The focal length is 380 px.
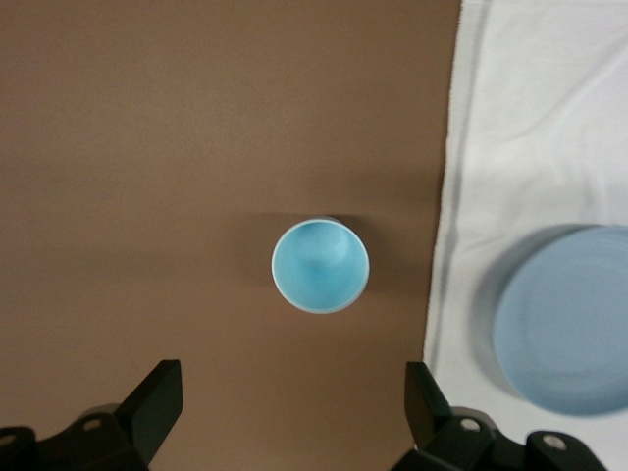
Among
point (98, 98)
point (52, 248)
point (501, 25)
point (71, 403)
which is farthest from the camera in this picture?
point (71, 403)

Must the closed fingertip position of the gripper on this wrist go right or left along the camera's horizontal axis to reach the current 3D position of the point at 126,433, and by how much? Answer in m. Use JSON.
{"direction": "left", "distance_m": 0.046}

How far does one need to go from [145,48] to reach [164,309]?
254 mm

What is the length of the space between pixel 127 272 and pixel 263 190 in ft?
0.548

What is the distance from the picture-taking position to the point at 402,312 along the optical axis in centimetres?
39.5

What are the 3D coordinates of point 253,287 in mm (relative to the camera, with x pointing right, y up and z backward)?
(-65, -49, -392)

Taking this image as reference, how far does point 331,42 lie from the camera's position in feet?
1.117

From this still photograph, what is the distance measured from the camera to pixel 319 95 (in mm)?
351

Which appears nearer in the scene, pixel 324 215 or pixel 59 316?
pixel 324 215

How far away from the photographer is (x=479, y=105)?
0.348m

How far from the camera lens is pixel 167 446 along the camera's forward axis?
0.435 m

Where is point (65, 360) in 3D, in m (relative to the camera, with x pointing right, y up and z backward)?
(-0.277, -0.133, -0.415)

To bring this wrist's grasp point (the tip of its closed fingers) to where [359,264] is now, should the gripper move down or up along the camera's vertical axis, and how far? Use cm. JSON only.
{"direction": "up", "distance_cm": 4.1}

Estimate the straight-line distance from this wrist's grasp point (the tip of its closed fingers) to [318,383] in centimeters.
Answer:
26.7

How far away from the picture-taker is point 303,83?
349 millimetres

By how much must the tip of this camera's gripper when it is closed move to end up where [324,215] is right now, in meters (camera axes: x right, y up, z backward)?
(0.017, 0.086, -0.211)

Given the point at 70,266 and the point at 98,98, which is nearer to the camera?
the point at 98,98

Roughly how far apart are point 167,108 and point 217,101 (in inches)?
1.90

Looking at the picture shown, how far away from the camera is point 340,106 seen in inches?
13.87

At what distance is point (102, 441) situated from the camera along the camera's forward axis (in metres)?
0.099

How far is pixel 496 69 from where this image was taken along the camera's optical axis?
340 mm

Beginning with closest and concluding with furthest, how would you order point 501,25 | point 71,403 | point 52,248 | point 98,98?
point 501,25 < point 98,98 < point 52,248 < point 71,403

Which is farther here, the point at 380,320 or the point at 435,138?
the point at 380,320

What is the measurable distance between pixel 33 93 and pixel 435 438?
0.436 m

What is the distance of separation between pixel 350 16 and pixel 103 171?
27.5cm

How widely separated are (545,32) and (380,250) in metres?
0.243

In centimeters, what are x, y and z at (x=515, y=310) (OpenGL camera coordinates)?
(20.0, -7.1, -38.0)
